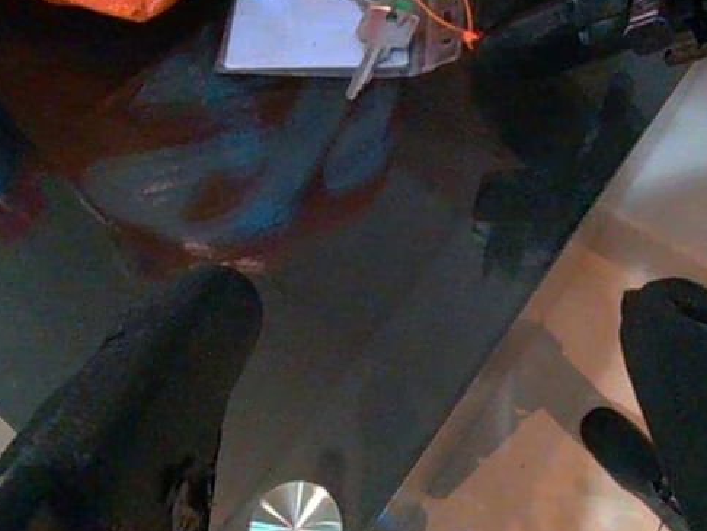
please estimate depth for the point at (370, 19)
Answer in cm. Tell me briefly.
Answer:
Looks like 28 cm.
Estimate depth: the point at (489, 511). Answer in cm. Tell me briefly.
Answer:
I'd say 71 cm.
Is the point at (67, 441) or is the point at (221, 40) the farther one from the camera? Tell me briefly.
Answer:
Probably the point at (221, 40).
